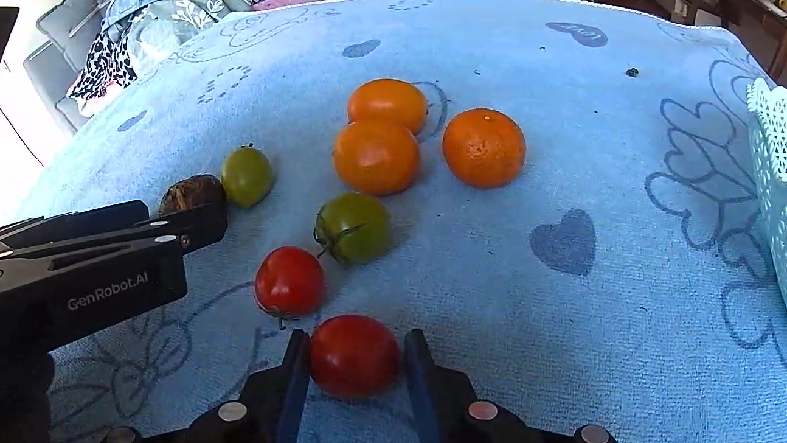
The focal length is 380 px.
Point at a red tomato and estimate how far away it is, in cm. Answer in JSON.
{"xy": [355, 362], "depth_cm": 11.0}
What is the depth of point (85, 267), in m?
0.084
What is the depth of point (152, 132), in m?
0.282
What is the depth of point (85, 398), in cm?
13.7
